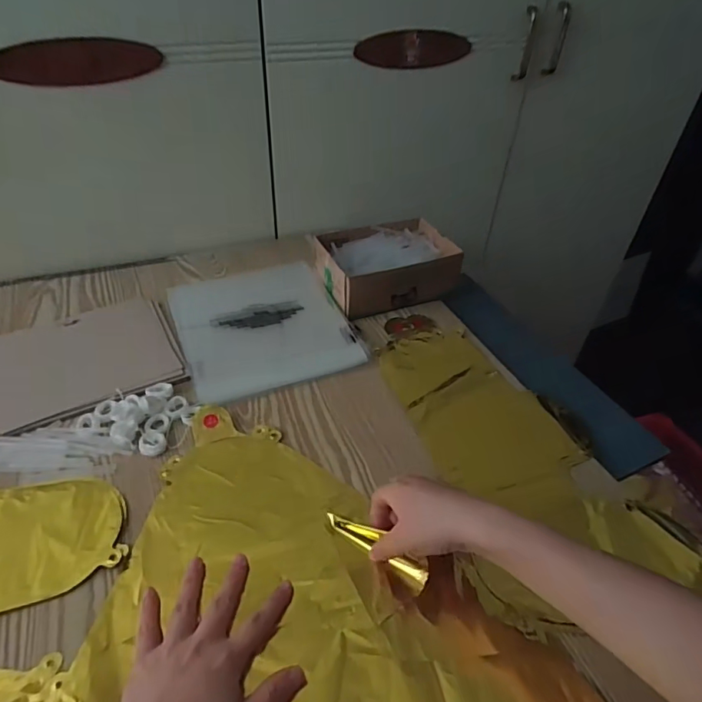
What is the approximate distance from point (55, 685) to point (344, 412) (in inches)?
13.22

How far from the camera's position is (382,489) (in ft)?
1.42

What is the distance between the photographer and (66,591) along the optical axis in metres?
0.40

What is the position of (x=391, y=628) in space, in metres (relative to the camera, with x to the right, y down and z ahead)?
(0.032, 0.220, 0.388)

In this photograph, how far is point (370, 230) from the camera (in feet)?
2.48

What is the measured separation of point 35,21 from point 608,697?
1825mm

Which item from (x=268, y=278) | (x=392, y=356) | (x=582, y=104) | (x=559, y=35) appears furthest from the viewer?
(x=582, y=104)

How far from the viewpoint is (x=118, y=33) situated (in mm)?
1428

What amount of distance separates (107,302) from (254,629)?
508 millimetres

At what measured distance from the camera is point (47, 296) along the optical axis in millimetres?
696

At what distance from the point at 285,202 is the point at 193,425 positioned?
0.46 m

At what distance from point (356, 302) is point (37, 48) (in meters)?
0.49

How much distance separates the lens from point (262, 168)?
78.4 centimetres

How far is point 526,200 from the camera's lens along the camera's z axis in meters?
1.53

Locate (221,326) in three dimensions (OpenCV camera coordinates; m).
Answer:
(-0.172, -0.033, 0.651)

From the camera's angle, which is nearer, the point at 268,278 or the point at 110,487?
the point at 110,487

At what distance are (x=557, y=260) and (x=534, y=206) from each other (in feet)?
0.60

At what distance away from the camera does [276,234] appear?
0.86 meters

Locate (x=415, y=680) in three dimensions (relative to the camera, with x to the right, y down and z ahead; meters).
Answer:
(0.048, 0.243, 0.361)

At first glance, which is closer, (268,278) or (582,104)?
(268,278)

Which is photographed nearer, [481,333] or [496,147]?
[481,333]

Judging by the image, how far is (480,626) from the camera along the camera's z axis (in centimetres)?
39.5

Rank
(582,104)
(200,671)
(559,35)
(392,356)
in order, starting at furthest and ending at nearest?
(582,104) > (559,35) > (392,356) > (200,671)
